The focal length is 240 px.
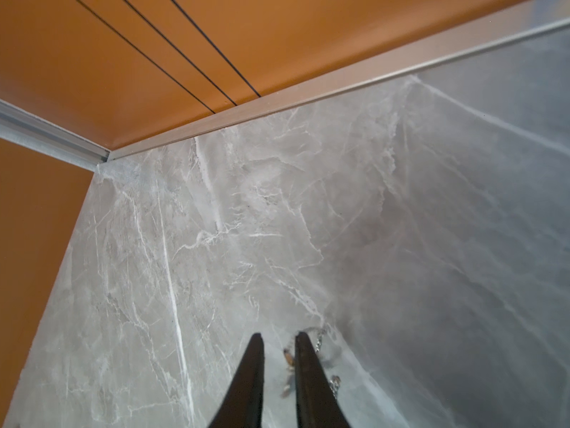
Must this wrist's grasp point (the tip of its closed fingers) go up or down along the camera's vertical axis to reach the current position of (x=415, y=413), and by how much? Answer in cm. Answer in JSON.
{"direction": "down", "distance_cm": 2.8}

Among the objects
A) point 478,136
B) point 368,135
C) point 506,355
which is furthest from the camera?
point 368,135

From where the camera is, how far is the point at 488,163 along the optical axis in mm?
111

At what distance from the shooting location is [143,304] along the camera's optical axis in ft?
0.753

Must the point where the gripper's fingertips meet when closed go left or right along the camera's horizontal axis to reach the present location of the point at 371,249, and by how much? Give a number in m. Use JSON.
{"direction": "right", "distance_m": 0.048}

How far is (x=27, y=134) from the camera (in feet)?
1.270

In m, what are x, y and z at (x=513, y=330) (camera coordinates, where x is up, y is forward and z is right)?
(-0.040, 0.093, 0.086)

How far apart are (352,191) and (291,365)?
0.099m

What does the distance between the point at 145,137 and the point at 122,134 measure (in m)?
0.045

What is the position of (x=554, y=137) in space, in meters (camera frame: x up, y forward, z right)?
(0.030, 0.101, 0.111)

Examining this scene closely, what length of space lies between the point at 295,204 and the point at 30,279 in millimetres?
512

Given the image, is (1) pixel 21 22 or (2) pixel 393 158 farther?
(1) pixel 21 22

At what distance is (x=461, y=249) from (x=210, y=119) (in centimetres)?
26.6

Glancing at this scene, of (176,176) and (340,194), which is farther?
(176,176)

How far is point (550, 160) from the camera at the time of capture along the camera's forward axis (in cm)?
10.0

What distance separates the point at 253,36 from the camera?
0.188 m

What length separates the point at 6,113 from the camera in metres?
0.361

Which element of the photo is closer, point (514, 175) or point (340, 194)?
point (514, 175)

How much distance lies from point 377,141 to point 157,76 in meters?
0.238

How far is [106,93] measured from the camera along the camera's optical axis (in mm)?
290

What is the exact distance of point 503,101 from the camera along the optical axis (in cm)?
11.4

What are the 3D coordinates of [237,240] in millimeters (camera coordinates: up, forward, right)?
(-18, 184, -37)

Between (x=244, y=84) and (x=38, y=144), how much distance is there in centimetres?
42.1

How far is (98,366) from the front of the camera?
243mm

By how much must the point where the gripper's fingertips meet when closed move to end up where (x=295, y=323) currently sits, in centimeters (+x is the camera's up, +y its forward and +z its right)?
(-1.0, 4.4, 0.8)

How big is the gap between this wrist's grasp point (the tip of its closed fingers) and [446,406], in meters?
0.069

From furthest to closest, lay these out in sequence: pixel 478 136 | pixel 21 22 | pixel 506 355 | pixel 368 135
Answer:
pixel 21 22 > pixel 368 135 > pixel 478 136 > pixel 506 355
